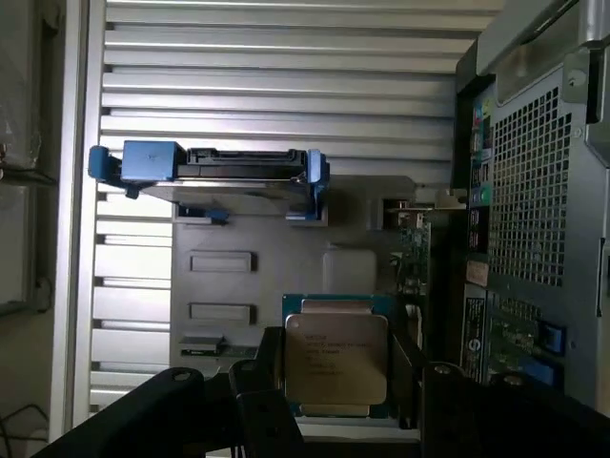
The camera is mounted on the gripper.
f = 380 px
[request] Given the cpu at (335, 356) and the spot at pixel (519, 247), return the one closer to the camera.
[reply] The cpu at (335, 356).
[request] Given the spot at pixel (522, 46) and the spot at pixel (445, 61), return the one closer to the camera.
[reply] The spot at pixel (522, 46).
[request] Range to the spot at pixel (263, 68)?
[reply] 13.6 in.
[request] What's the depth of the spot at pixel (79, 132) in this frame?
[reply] 14.0 in.
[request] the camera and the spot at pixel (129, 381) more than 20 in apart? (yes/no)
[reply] No.
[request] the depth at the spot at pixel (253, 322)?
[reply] 13.2 in.
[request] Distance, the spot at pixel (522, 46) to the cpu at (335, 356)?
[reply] 9.3 in.
